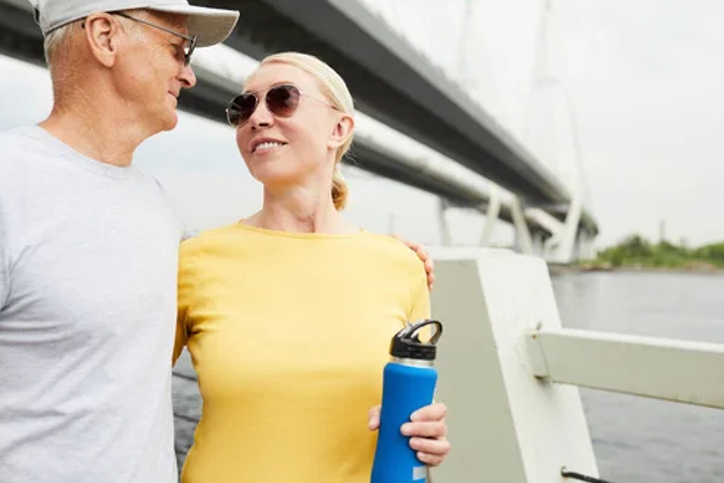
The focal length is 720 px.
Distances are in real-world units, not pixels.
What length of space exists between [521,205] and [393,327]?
33.0 metres

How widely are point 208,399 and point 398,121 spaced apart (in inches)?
658

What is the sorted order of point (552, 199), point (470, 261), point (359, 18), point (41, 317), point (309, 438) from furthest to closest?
point (552, 199), point (359, 18), point (470, 261), point (309, 438), point (41, 317)

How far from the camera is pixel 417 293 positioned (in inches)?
46.8

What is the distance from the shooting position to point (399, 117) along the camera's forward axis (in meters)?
17.1

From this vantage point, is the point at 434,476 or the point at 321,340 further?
the point at 434,476

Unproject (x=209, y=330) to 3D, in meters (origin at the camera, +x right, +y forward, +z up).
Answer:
(-0.23, 1.06, -0.13)

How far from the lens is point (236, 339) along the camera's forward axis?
1.04 meters

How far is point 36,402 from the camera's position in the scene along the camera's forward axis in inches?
32.6

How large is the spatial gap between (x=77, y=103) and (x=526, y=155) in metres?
22.4

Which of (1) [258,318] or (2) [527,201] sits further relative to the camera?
(2) [527,201]

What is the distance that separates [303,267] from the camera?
1.11 m

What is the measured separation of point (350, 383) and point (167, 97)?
1.61 ft

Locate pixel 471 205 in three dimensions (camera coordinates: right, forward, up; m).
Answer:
(5.20, 34.21, 1.71)

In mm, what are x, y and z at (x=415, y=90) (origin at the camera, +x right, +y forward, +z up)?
(1092, 14683, 3067)

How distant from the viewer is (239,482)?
1003mm

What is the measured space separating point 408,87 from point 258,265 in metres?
13.7

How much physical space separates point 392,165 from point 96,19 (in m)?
20.6

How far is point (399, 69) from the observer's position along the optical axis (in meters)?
13.3

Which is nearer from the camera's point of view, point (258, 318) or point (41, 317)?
point (41, 317)

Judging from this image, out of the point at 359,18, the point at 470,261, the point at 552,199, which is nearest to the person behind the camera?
the point at 470,261

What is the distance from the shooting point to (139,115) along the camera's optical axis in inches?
39.5

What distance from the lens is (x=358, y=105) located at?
15505 millimetres
